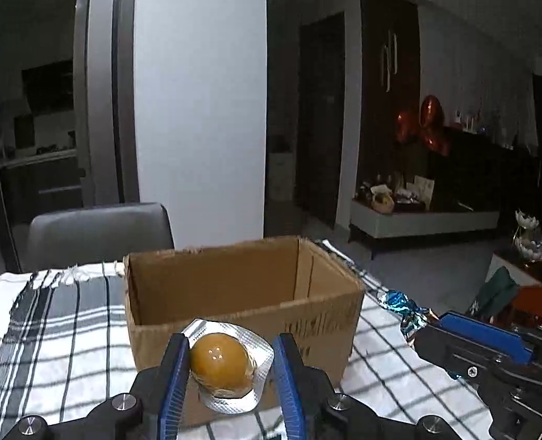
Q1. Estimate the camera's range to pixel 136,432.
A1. 2.4 in

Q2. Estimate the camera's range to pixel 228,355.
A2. 4.3 in

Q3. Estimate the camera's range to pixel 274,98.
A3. 140.5 in

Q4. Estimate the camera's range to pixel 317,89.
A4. 123.1 in

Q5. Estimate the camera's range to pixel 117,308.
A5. 19.4 in

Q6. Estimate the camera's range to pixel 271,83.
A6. 139.0 in

